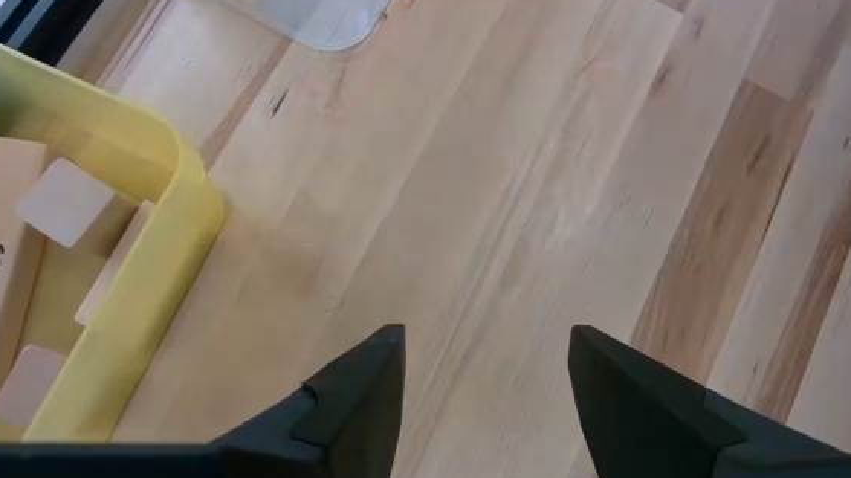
The distance from the gripper fingertips to the yellow tub near [25, 101] is what?
A. 0.259 meters
B. 0.123 meters
C. 0.547 meters
A. 0.259 meters
